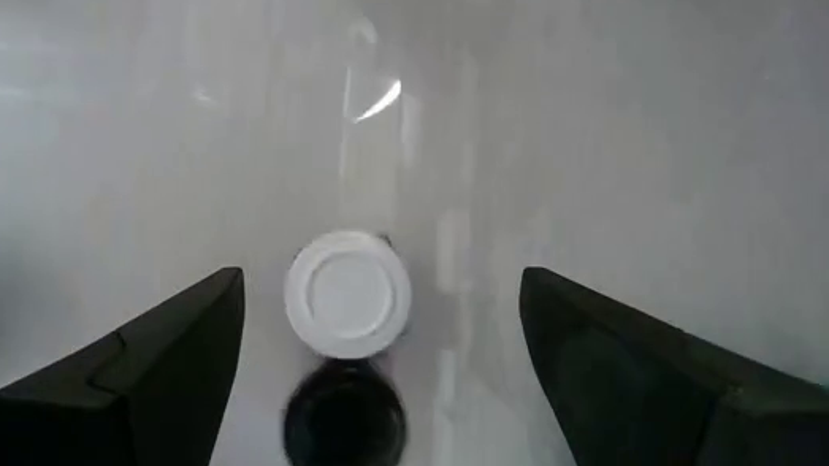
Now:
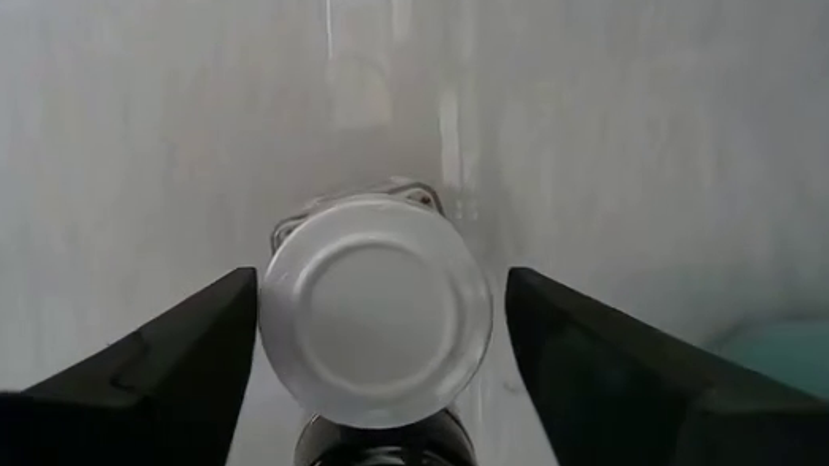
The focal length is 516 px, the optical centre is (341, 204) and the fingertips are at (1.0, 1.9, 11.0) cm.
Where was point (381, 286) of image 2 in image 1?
[350, 278]
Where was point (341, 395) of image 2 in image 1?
[327, 333]
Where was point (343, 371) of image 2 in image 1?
[329, 321]
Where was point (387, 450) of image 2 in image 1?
[351, 376]
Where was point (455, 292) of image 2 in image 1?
[392, 284]
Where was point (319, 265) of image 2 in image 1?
[318, 266]
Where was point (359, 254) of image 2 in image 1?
[338, 260]
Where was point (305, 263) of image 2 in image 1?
[309, 263]
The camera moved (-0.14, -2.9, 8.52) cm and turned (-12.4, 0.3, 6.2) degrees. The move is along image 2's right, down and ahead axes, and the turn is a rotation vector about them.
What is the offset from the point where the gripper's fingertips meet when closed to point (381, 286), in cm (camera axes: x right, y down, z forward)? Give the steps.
In image 1: (350, 278)
Lens distortion: small
With the camera's turn undone = (350, 278) rotated by (12.4, -0.3, -6.2) degrees = (349, 165)
Parallax in y = 165 − 286 = -121 px
Pixels from centre = 165 − 204 = -39 px
Depth = (focal length × move down − pixels from centre × move ahead) / parallax = (516 × (-2.9) − (-39) × 8.52) / (-121) = (-1496.4 − (-332.28)) / (-121) = -1164.12 / (-121) = 9.6 cm
Right of the camera = (x − centre x) × depth / focal length = (381 − 341) × 9.6 / 516 = 0.7 cm
Down from the camera = (y − centre y) × depth / focal length = (286 − 204) × 9.6 / 516 = 1.5 cm
Offset = (right, down, depth) − fingertips = (0.7, 1.5, 9.6) − (1.0, 1.9, 11.0) = (-0.3, -0.4, -1.4) cm
Between the fingers? yes
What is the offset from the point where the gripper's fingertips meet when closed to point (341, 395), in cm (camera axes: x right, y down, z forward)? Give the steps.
In image 1: (327, 333)
Lens distortion: small
With the camera's turn undone = (327, 333) rotated by (12.4, -0.3, -6.2) degrees = (332, 220)
Parallax in y = 220 − 395 = -175 px
Pixels from centre = 220 − 204 = 16 px
Depth = (focal length × move down − pixels from centre × move ahead) / parallax = (516 × (-2.9) − 16 × 8.52) / (-175) = (-1496.4 − 136.32) / (-175) = -1632.72 / (-175) = 9.3 cm
Right of the camera = (x − centre x) × depth / focal length = (341 − 341) × 9.3 / 516 = 0.0 cm
Down from the camera = (y − centre y) × depth / focal length = (395 − 204) × 9.3 / 516 = 3.4 cm
Offset = (right, down, depth) − fingertips = (0.0, 3.4, 9.3) − (1.0, 1.9, 11.0) = (-1.0, 1.5, -1.7) cm
Between the fingers? yes
